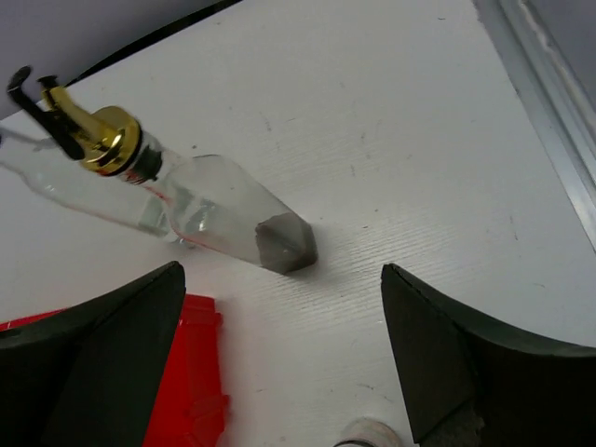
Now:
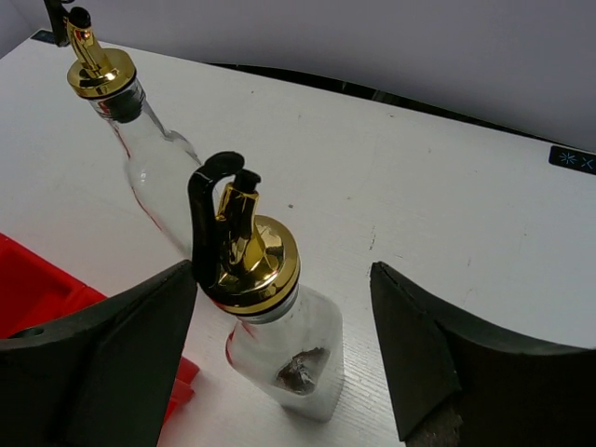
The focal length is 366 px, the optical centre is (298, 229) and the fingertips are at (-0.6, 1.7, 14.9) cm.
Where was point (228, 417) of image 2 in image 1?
[255, 311]
